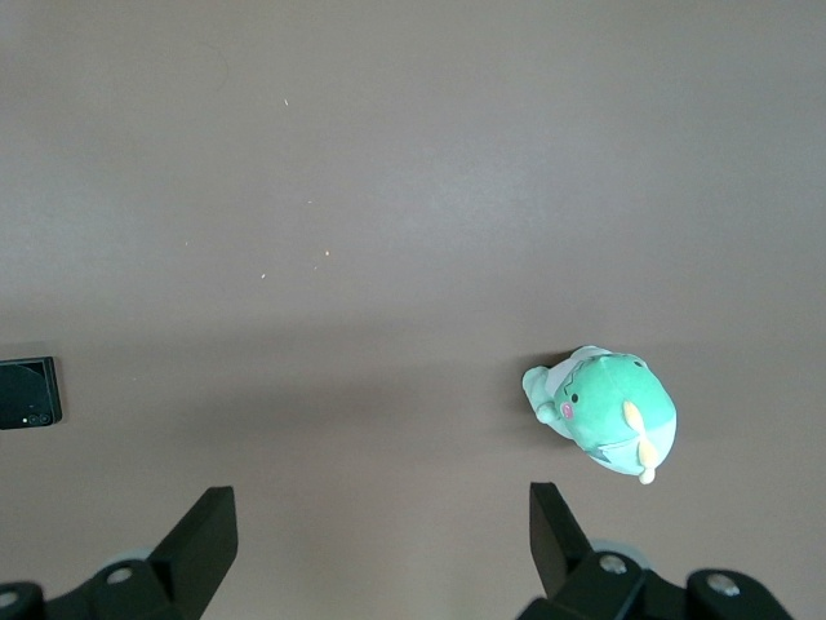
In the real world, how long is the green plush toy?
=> 5.6 inches
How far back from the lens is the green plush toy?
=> 17.5 inches
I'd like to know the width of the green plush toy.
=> 3.8 inches
